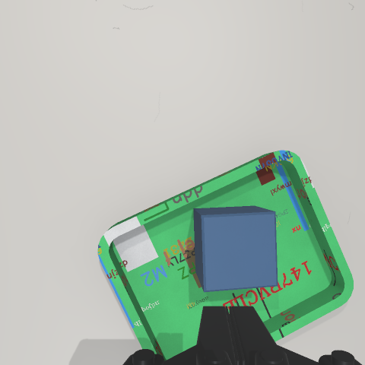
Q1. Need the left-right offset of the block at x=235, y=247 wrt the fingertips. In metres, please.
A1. 0.012 metres right

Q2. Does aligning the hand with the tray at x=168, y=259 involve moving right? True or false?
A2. false

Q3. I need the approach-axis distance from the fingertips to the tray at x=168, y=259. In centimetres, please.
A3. 12.0 centimetres

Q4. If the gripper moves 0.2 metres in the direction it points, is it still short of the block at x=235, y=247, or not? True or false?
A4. false

